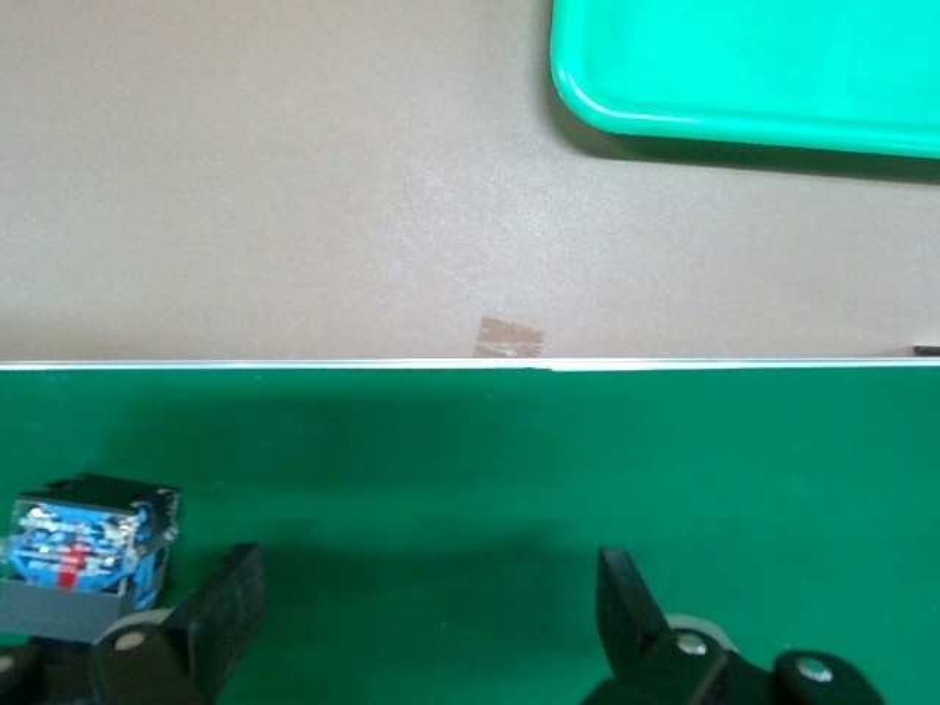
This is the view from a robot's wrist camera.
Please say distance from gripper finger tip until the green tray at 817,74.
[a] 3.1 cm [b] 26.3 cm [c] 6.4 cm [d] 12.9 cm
[b] 26.3 cm
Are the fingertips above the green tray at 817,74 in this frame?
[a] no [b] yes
[a] no
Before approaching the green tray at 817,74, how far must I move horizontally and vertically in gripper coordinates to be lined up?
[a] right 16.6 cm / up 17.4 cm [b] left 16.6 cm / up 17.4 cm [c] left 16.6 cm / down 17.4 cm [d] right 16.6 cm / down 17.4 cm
[a] right 16.6 cm / up 17.4 cm
